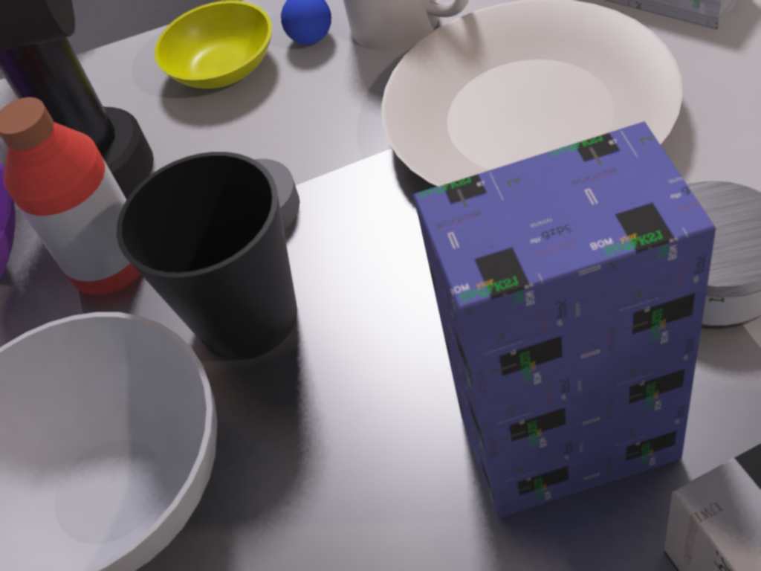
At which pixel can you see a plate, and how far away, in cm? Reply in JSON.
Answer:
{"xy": [525, 86], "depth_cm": 68.5}

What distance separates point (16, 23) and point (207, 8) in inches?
8.89

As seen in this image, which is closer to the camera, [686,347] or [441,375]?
[686,347]

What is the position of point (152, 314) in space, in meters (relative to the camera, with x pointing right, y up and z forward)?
(-0.146, -0.018, 0.623)

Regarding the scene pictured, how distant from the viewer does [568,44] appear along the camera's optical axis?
2.286ft

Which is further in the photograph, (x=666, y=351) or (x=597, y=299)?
(x=666, y=351)

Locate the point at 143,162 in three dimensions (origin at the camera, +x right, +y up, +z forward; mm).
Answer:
(-169, 88, 691)

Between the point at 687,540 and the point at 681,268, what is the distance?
13.4 cm

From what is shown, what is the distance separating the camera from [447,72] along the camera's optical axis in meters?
0.70

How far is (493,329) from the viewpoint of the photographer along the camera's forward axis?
1.212ft

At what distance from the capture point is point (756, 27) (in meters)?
0.69

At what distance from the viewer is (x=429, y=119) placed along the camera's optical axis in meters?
0.68

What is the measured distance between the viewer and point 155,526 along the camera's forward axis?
0.46 m

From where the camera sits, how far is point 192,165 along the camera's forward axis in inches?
22.01

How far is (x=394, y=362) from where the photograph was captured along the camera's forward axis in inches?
22.34

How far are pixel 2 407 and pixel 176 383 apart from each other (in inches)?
3.94

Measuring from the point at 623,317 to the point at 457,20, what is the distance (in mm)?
388

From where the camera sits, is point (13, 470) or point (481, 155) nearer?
point (13, 470)

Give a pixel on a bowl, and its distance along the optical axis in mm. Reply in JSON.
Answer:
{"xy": [214, 44], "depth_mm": 781}
